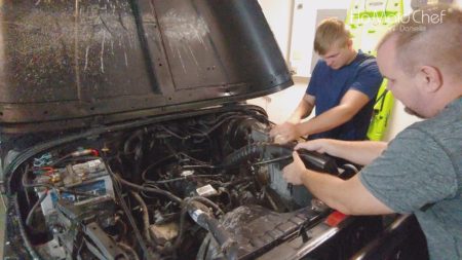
Question: Determine the physical width of the black hose seen at x=256, y=153. Tell me briefly.
Answer: Close to 0.07 m.

Question: How much is the width of the man's navy t-shirt? Tell me briefly.
Answer: Probably around 0.52 m.

Question: Can u tell how long the car battery is
Tell me briefly.
Answer: Around 0.27 m long.

